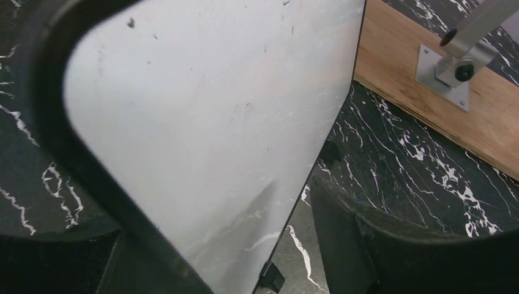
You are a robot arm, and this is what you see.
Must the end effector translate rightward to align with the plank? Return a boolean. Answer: True
